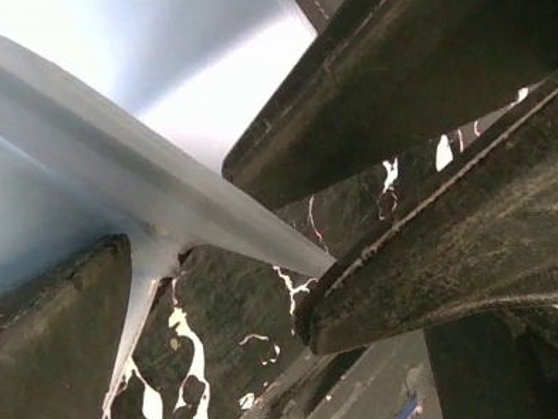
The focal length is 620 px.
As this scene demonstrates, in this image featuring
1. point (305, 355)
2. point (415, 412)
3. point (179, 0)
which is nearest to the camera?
point (179, 0)

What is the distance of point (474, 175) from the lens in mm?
77

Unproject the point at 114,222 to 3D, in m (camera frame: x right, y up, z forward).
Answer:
(-0.039, -0.003, 0.148)

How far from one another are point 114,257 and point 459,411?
0.257 feet

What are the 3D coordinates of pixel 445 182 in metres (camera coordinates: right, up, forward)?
(0.021, 0.004, 0.079)

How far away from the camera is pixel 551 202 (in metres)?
0.08

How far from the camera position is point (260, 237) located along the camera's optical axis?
112 millimetres

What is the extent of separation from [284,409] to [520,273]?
0.16m

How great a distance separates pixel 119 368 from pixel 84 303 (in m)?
0.05

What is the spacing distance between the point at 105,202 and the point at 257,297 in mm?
77

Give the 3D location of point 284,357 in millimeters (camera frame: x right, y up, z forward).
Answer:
(2, -53, 222)

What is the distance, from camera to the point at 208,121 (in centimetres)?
15.6

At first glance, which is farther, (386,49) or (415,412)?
(415,412)

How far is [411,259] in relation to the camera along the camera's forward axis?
81 millimetres

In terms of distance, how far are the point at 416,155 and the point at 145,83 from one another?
14.5 centimetres

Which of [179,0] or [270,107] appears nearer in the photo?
[270,107]

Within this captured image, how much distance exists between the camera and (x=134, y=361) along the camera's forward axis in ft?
0.56

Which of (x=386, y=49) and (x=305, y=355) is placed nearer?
(x=386, y=49)

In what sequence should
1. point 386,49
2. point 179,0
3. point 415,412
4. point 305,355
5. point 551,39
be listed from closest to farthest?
point 386,49
point 551,39
point 179,0
point 305,355
point 415,412

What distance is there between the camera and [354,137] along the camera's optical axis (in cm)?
10.7

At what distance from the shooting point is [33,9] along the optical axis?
0.385 feet

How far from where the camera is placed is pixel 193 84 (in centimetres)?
14.9

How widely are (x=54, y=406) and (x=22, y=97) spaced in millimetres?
52
